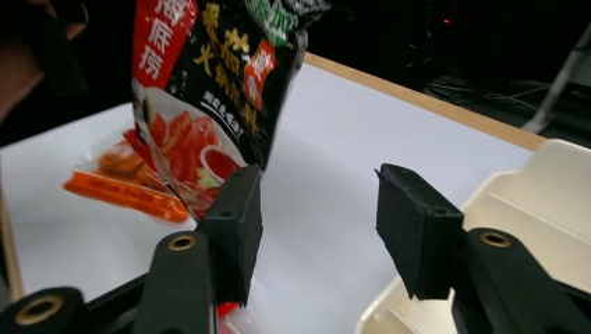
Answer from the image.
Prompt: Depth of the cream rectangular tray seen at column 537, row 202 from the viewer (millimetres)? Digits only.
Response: 263

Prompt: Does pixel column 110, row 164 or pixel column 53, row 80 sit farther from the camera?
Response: pixel column 110, row 164

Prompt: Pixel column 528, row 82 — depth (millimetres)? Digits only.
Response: 1759

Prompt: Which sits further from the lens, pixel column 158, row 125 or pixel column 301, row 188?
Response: pixel column 301, row 188

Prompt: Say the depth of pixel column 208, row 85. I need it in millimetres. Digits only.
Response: 175

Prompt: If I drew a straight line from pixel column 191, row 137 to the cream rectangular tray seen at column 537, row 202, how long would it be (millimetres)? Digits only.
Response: 291

